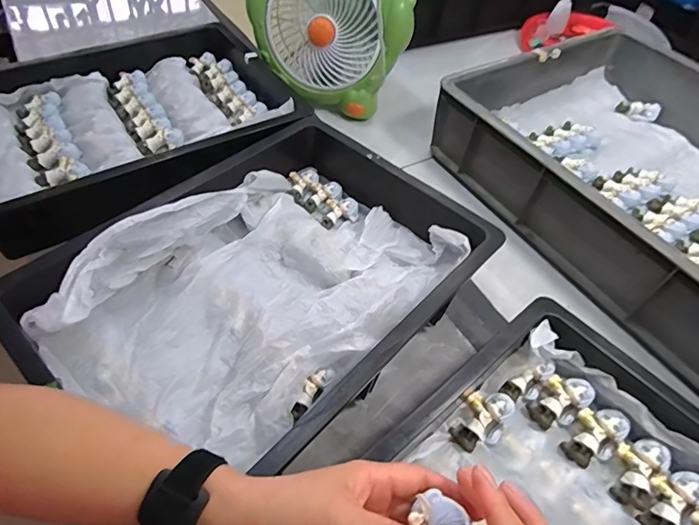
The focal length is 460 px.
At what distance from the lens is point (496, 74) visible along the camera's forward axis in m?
0.70

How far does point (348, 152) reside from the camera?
0.64m

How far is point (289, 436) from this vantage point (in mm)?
351

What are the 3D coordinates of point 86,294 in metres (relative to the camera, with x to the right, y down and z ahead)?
(-0.247, 0.030, 0.412)

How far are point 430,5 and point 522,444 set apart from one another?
829 mm

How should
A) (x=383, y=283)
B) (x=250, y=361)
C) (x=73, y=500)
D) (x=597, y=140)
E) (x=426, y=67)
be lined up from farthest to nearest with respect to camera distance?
(x=426, y=67) > (x=597, y=140) > (x=383, y=283) > (x=250, y=361) > (x=73, y=500)

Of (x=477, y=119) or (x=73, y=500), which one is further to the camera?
(x=477, y=119)

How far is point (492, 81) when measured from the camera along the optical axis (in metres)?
0.71

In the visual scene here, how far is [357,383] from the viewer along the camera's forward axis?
0.38 metres

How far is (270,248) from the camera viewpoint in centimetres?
55.8

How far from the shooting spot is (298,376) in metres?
0.43

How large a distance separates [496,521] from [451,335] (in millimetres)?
300

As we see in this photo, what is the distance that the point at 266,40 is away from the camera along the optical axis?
0.75 metres

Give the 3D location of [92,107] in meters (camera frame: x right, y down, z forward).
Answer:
(-0.406, -0.244, 0.690)

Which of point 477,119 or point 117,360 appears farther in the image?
point 477,119

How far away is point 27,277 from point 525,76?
739 mm

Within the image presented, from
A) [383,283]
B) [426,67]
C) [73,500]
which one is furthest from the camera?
[426,67]

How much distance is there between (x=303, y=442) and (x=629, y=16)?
1.74m

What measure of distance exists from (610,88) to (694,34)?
1667 mm

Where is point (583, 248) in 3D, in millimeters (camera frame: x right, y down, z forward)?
(283, -17, 577)

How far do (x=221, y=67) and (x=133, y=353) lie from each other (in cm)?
54.4

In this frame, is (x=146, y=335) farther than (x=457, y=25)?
No

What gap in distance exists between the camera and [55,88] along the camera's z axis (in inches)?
29.30
